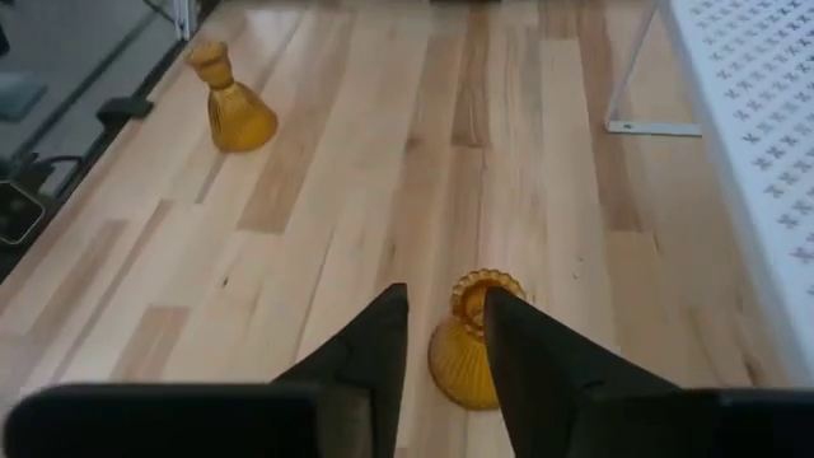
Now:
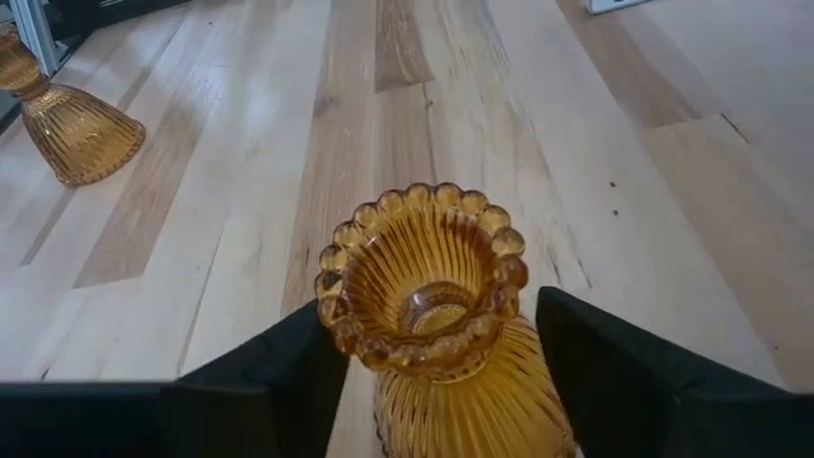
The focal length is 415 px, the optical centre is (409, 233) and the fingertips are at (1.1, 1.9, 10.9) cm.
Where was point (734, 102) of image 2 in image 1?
[663, 228]
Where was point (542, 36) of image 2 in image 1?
[571, 137]
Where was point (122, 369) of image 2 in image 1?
[273, 295]
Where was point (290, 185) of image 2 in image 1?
[384, 198]
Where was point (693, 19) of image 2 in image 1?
[666, 160]
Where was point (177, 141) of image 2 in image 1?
[302, 137]
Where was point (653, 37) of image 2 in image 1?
[637, 164]
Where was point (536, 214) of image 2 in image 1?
[532, 265]
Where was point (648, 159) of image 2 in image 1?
[604, 250]
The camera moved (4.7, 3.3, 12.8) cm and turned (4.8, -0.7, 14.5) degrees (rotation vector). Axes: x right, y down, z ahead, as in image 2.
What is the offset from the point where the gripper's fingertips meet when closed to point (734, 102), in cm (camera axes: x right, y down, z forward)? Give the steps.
Match in image 1: (663, 228)
Lens distortion: small
Without the rotation = (663, 228) rotated by (-4.8, 0.7, -14.5) degrees = (664, 198)
Shift in y = 198 - 102 = 96 px
Pixels from centre = 198 - 233 = -35 px
Depth = (focal length * move down - pixels from centre * move ahead) / shift = (415 * 3.3 - (-35) * 12.8) / 96 = (1369.5 - (-448)) / 96 = 1817.5 / 96 = 18.9 cm
Right of the camera ≈ 15.0 cm
Down from the camera ≈ -6.1 cm
Offset = (right, down, depth) - fingertips = (15.0, -6.1, 18.9) - (1.1, 1.9, 10.9) = (13.9, -8.0, 8.0) cm
Between the fingers? no
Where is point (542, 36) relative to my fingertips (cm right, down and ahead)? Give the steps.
Match in image 1: (571, 137)
Lens distortion: small
Without the rotation = (571, 137) rotated by (-4.8, 0.7, -14.5) degrees = (549, 135)
Shift in y = 135 - 36 = 99 px
Pixels from centre = 135 - 233 = -98 px
Depth = (focal length * move down - pixels from centre * move ahead) / shift = (415 * 3.3 - (-98) * 12.8) / 99 = (1369.5 - (-1254.4)) / 99 = 2623.9 / 99 = 26.5 cm
Right of the camera = (x - centre x) * depth / focal length = (542 - 409) * 26.5 / 415 = 8.5 cm
Down from the camera = (y - centre y) * depth / focal length = (36 - 233) * 26.5 / 415 = -12.6 cm
Offset = (right, down, depth) - fingertips = (8.5, -12.6, 26.5) - (1.1, 1.9, 10.9) = (7.4, -14.5, 15.6) cm
Between the fingers? no
